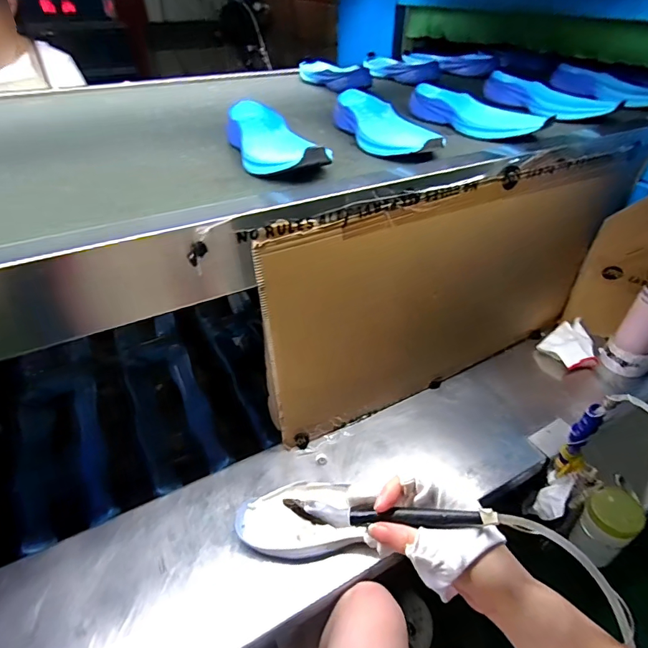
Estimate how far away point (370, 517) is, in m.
0.328
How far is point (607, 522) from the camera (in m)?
0.655
